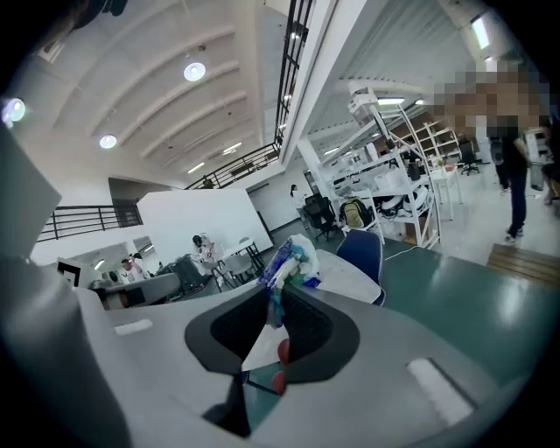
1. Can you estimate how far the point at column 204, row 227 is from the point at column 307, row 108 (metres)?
3.87 meters.
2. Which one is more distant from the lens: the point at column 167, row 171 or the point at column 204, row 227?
The point at column 167, row 171.
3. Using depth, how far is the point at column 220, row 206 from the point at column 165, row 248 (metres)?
2.46 meters.
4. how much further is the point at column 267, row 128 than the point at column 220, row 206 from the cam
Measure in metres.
2.71 meters.
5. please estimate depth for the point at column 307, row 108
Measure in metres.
1.79 meters.
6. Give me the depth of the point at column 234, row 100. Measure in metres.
4.18 meters.
